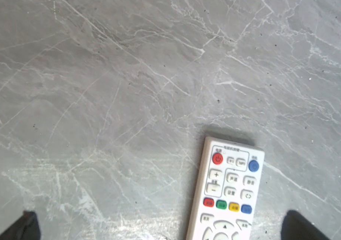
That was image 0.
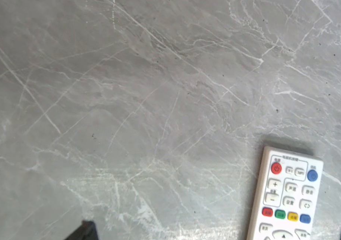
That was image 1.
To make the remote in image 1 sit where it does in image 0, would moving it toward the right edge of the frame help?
no
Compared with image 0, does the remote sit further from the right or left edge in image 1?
left
